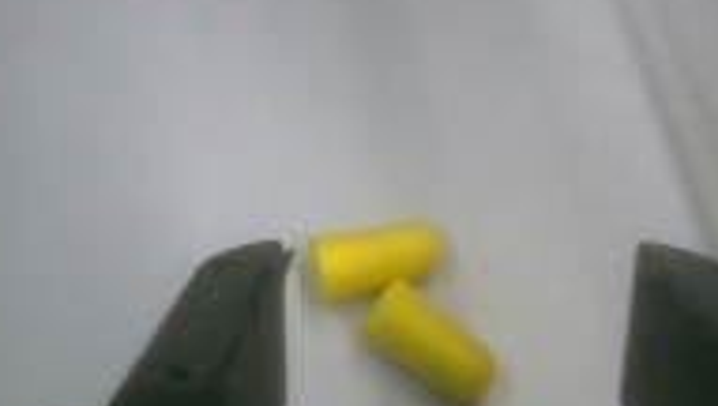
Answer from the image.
[request] Please identify which of the spot at (682, 54) and the spot at (674, 302) is nearest the camera.
[reply] the spot at (674, 302)
[request] What is the distance between the camera and the spot at (140, 80)?
[reply] around 17.5 cm
[request] Quick one: depth of the spot at (456, 216)?
[reply] around 16.2 cm
[request] How far would I have to move to get from the spot at (385, 110) to the spot at (13, 178) in a straight line?
[reply] around 7.6 cm
